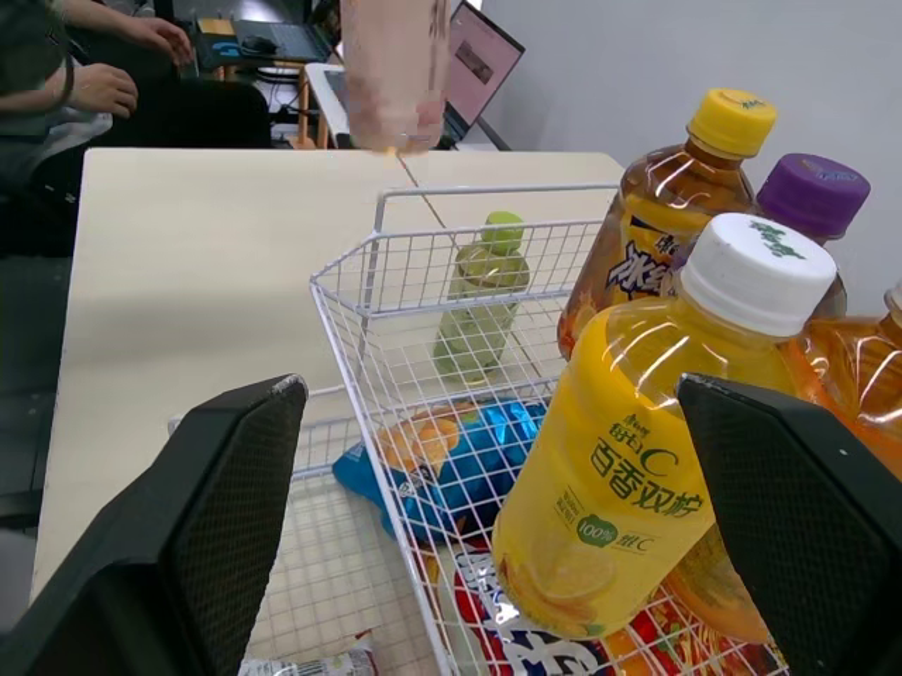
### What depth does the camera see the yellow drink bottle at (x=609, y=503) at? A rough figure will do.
7 in

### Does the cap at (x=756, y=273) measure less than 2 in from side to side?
Yes

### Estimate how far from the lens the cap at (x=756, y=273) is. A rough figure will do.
5 in

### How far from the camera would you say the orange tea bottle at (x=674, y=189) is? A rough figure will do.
10 in

